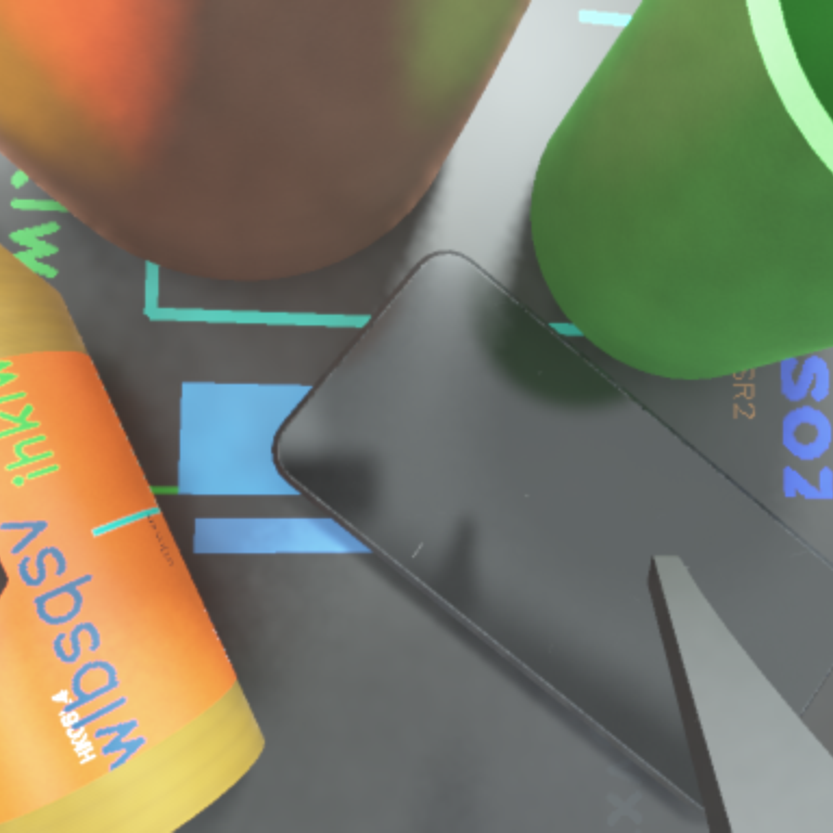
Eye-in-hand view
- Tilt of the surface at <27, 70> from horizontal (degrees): 89
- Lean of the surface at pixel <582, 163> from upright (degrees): 0
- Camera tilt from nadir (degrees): 8
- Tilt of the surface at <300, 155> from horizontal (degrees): 89
